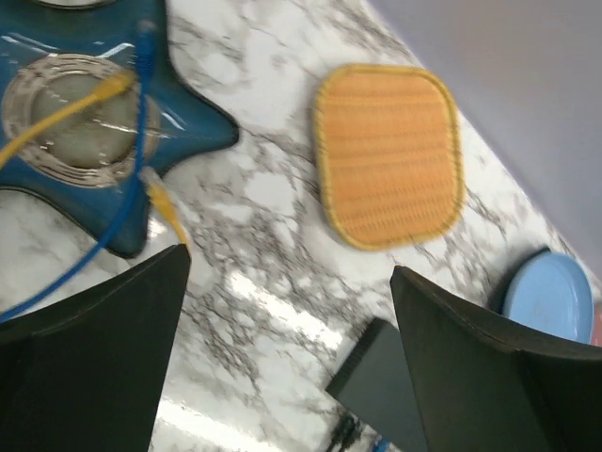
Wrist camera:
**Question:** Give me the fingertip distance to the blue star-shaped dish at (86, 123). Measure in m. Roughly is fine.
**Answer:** About 0.24m.

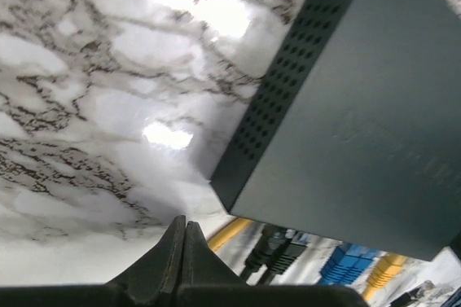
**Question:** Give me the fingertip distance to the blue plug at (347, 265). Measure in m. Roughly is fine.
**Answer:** About 0.10m.

